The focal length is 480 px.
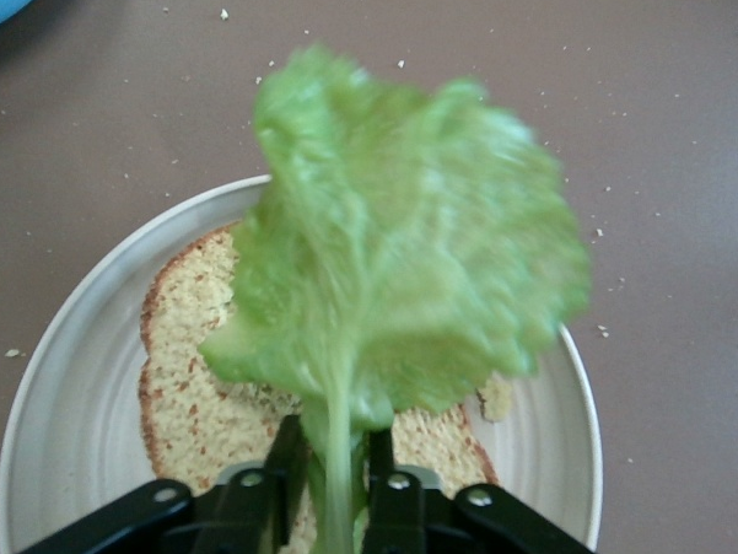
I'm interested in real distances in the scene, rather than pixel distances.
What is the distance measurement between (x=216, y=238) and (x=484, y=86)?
0.527 feet

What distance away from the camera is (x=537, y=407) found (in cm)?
18.3

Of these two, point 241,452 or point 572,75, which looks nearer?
point 241,452

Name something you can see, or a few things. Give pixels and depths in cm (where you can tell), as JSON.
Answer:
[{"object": "lettuce leaf", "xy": [404, 248], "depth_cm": 12.7}, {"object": "bread slice", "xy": [201, 370]}]

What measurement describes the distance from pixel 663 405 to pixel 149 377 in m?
0.210

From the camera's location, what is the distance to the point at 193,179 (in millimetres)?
216

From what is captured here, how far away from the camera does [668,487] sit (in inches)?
7.66

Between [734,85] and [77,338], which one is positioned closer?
[77,338]

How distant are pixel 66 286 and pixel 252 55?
14.1 cm

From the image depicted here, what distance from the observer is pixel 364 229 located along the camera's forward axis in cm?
12.9

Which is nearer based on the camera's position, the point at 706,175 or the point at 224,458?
the point at 224,458

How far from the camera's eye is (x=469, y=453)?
0.169 m

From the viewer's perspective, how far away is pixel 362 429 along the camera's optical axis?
0.133 m

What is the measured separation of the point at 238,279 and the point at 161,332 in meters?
0.047

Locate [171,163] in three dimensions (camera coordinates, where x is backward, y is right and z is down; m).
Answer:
(-0.217, -0.091, -0.052)

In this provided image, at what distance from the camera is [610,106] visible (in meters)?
0.252

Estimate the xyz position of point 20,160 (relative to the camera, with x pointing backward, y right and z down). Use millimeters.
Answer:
(-212, -157, -53)

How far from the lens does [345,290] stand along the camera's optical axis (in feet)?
0.419
